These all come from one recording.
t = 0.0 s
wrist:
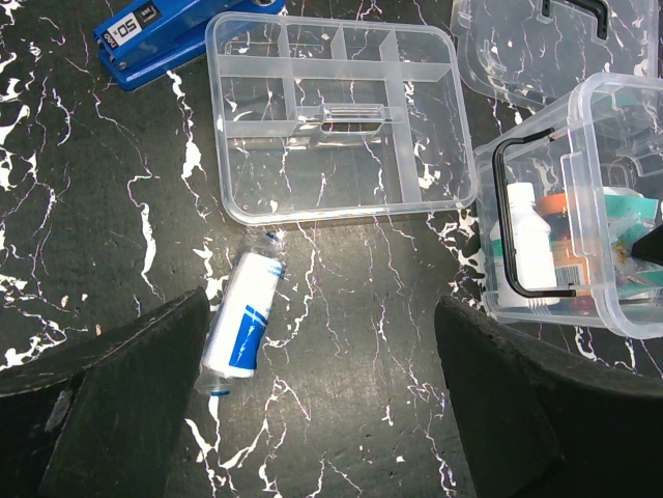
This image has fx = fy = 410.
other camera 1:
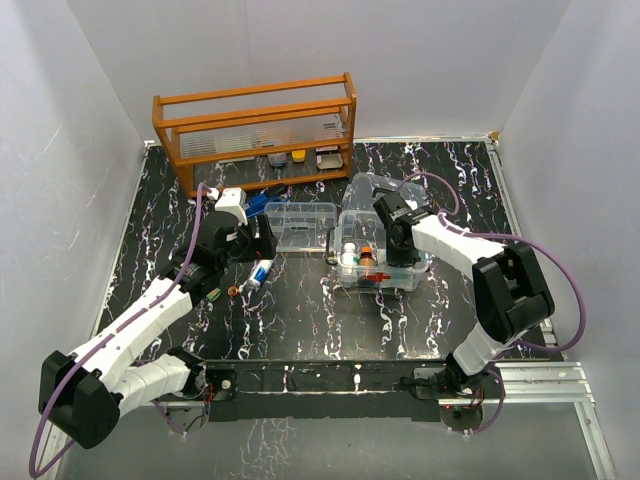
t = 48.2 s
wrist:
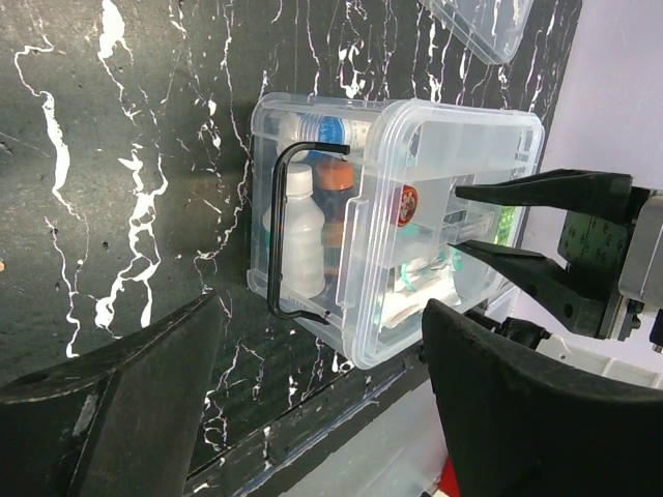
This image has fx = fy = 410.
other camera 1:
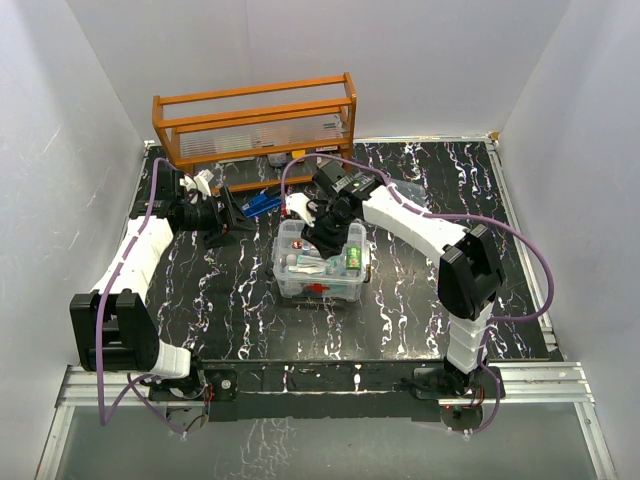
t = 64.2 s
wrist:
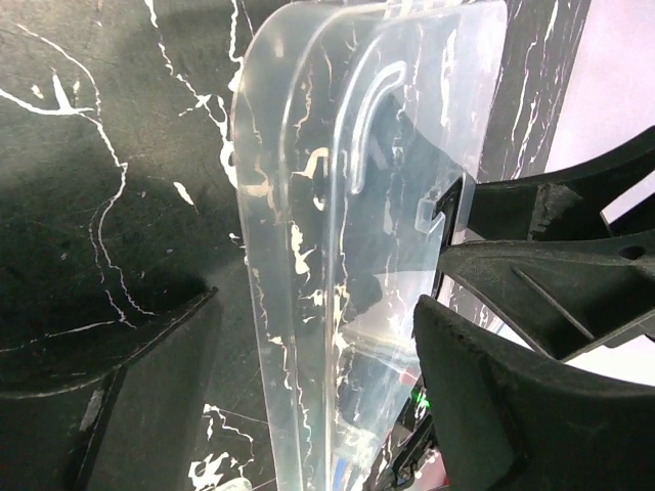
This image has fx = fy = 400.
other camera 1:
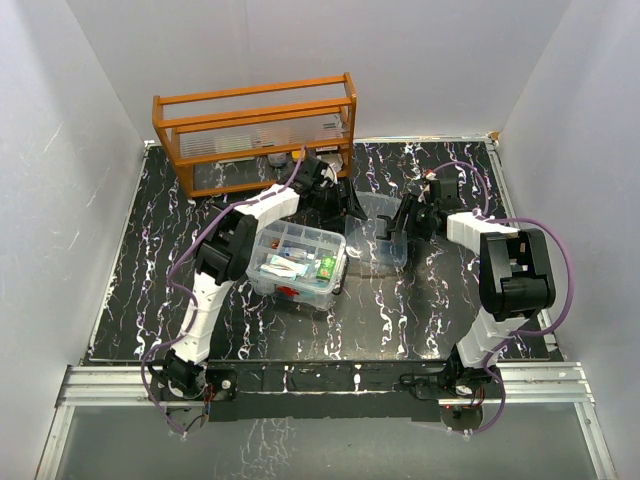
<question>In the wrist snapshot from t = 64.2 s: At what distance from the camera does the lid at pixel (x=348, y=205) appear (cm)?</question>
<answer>The camera is 19.7 centimetres from the lid at pixel (x=348, y=205).</answer>
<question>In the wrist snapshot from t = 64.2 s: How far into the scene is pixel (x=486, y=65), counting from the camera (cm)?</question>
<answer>Around 25.7 centimetres.</answer>
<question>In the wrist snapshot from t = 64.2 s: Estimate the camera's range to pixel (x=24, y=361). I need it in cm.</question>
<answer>It's 10.7 centimetres away.</answer>
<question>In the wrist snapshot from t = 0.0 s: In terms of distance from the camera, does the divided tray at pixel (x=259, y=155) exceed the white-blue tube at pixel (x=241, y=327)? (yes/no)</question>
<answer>yes</answer>
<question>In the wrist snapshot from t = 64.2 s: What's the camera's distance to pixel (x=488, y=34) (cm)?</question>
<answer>24.3 centimetres from the camera.</answer>
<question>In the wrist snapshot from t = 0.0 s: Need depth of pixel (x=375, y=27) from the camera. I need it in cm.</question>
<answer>32.3 centimetres, roughly.</answer>
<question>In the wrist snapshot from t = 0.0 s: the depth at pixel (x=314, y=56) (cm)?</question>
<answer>About 33.2 centimetres from the camera.</answer>
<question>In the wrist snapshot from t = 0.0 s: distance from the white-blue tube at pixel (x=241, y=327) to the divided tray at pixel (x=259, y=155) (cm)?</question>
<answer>Roughly 13.0 centimetres.</answer>
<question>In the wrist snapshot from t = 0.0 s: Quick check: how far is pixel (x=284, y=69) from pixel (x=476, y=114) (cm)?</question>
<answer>Around 18.0 centimetres.</answer>
